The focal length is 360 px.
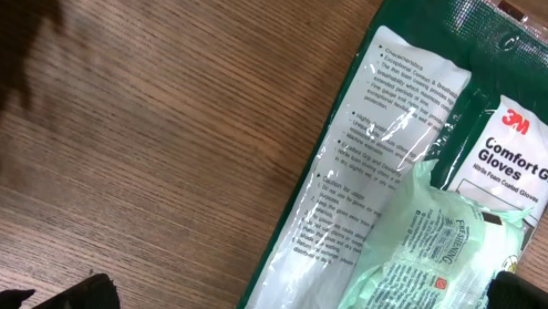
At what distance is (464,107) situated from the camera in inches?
6.94

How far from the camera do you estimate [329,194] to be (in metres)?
0.180

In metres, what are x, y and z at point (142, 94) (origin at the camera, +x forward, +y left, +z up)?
(0.177, 0.062, 0.028)

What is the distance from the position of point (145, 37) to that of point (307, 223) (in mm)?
118

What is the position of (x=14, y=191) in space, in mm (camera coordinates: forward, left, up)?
(177, 120, -17)

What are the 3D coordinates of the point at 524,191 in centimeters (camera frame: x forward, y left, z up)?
(17.5, -13.1, -1.9)

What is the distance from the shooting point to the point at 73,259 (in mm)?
180

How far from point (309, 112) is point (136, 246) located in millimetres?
108

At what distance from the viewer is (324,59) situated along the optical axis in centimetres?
18.0

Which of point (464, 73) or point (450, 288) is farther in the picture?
point (464, 73)

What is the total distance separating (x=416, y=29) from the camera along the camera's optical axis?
178 millimetres

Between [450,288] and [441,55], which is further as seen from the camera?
[441,55]

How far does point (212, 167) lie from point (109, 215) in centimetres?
5.4

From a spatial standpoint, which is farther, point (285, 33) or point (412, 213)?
point (285, 33)

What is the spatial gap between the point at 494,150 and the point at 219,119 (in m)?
0.140

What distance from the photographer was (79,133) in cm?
17.7

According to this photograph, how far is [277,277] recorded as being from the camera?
0.182 m

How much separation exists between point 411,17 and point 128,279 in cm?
19.2

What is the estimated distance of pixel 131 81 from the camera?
177mm

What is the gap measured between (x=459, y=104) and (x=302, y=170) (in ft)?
0.285

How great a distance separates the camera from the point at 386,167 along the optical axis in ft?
0.584
